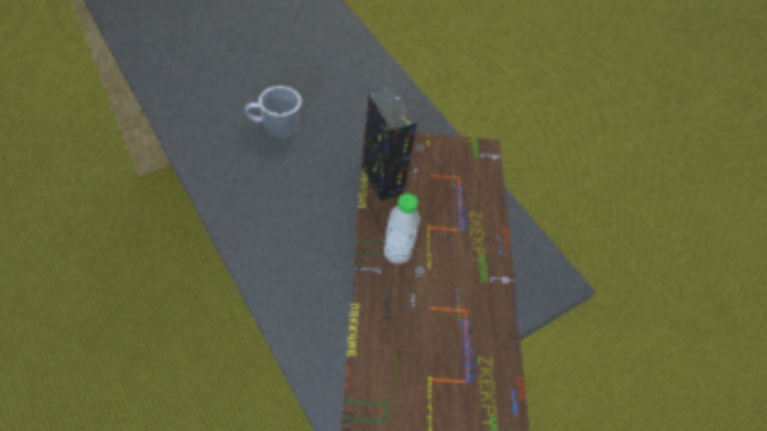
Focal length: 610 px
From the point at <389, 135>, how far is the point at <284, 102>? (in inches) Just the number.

13

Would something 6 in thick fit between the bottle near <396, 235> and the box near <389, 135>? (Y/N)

N

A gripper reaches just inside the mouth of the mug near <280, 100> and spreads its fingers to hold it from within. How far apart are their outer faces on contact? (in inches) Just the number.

3

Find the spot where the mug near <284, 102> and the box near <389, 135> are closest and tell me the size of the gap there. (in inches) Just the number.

6

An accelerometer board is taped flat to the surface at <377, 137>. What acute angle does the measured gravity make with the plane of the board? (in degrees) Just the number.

0

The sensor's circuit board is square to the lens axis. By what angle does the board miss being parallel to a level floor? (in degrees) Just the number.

36

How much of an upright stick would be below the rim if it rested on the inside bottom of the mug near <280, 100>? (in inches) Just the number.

2

